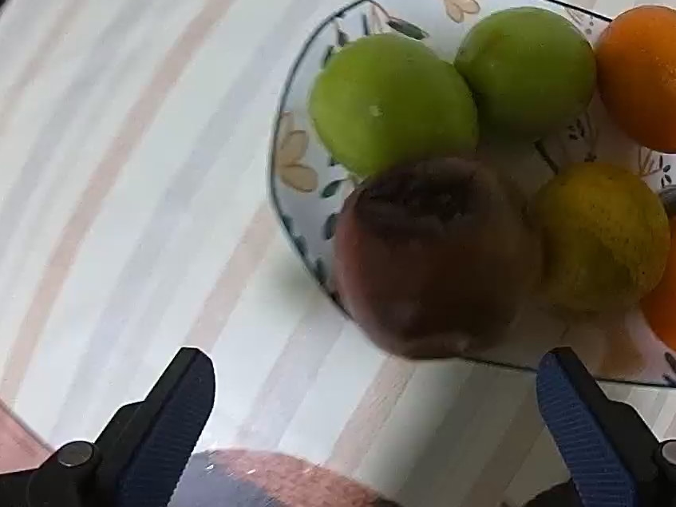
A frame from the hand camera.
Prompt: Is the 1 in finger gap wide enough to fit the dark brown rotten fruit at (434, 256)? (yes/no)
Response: No

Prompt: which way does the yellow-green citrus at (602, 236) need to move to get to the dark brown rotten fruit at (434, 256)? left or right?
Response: left

